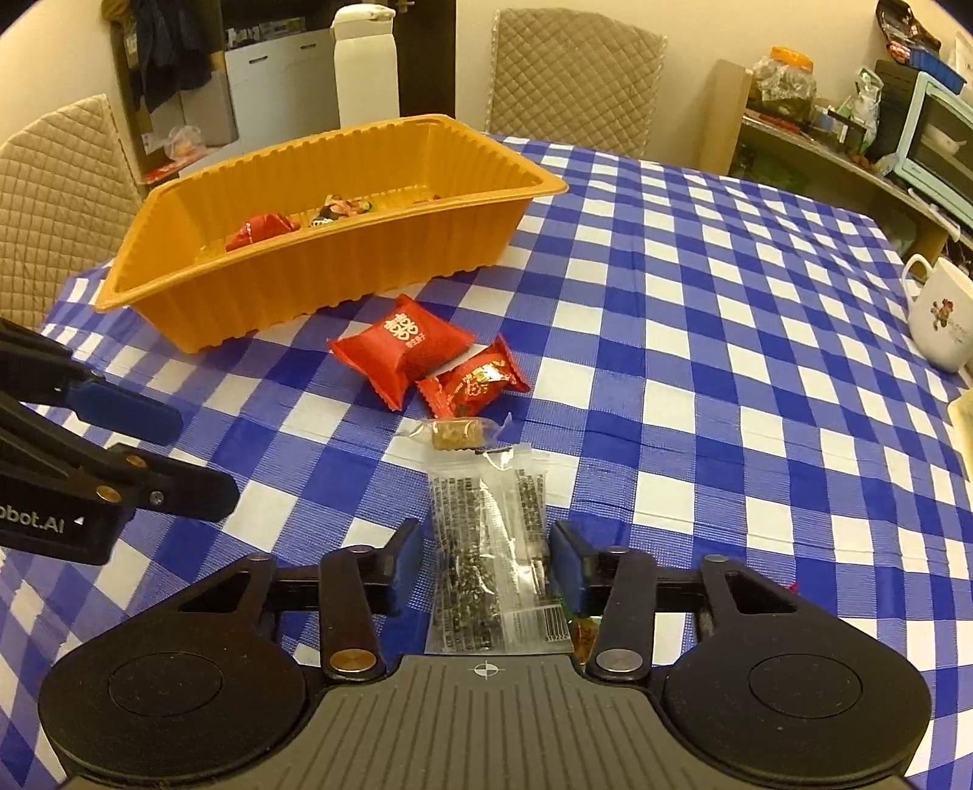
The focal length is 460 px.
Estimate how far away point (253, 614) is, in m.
0.064
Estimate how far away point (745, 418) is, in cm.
21.3
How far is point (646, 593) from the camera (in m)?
0.075
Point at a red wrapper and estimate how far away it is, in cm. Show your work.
Position in the image: (457, 393)
Endpoints: (431, 410), (515, 362)
Size in the image = sqrt((515 - 431)^2 + (410 - 362)^2) = 97 px
Actual size ≈ 4.4 cm
Distance from the camera = focal length * actual size / size in the image = 460 * 4.4 / 97 = 20.9 cm
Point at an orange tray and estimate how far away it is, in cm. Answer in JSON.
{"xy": [204, 295], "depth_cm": 19.8}
